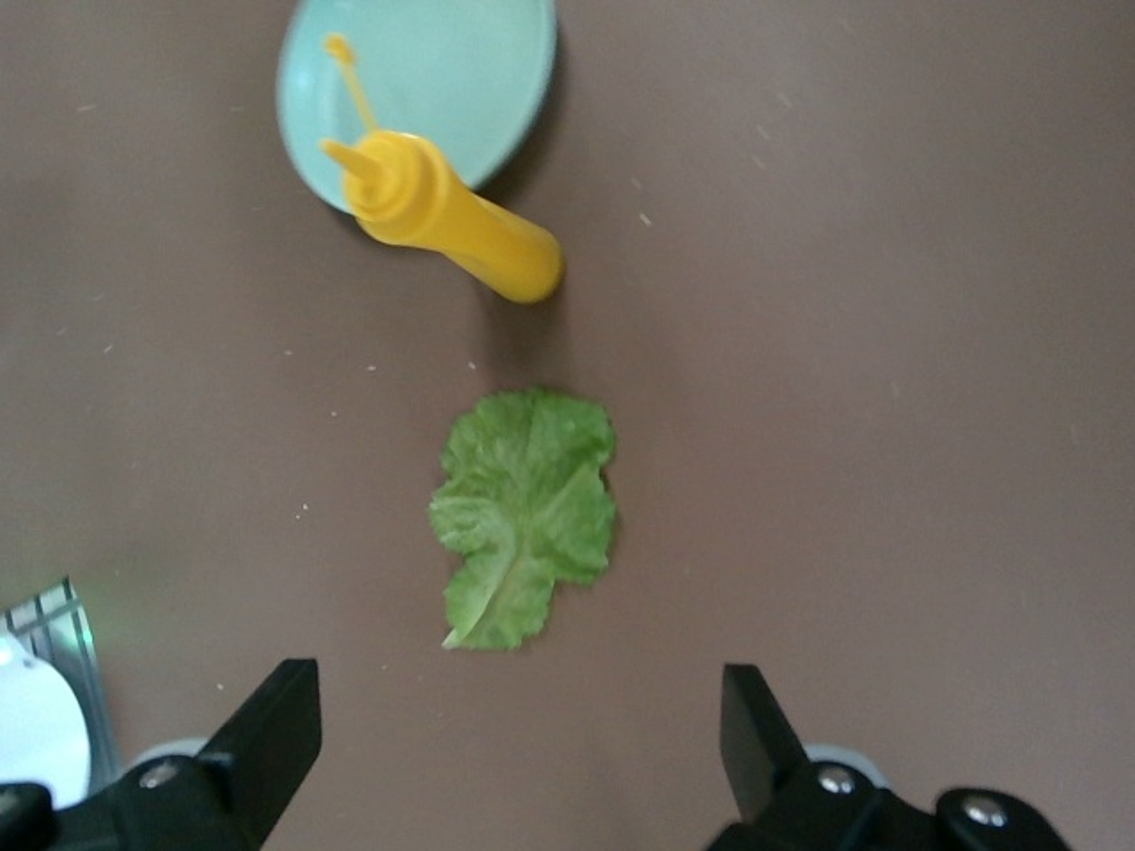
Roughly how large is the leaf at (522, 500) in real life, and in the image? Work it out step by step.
Actual size ≈ 14.6 cm
Edges: (522, 392), (522, 640)
Size in pixels = 640 − 392 = 248 px
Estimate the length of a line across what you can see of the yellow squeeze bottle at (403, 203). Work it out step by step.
Actual size ≈ 4.4 cm
Edges: (373, 235), (445, 160)
Size in pixels = √((445 − 373)² + (235 − 160)²) = 104 px
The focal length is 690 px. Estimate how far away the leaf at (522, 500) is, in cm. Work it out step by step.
Distance from the camera = focal length × actual size ÷ size in pixels = 690 × 14.6 ÷ 248 = 40.6 cm
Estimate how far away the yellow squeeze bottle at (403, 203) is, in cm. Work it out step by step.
Distance from the camera = focal length × actual size ÷ size in pixels = 690 × 4.4 ÷ 104 = 29.2 cm
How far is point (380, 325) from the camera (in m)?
0.454
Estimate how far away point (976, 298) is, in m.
0.329
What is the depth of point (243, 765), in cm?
11.5
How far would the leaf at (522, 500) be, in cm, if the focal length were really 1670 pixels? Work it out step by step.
Distance from the camera = focal length × actual size ÷ size in pixels = 1670 × 14.6 ÷ 248 = 98.3 cm
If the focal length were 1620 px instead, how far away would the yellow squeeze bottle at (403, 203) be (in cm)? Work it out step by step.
Distance from the camera = focal length × actual size ÷ size in pixels = 1620 × 4.4 ÷ 104 = 68.5 cm
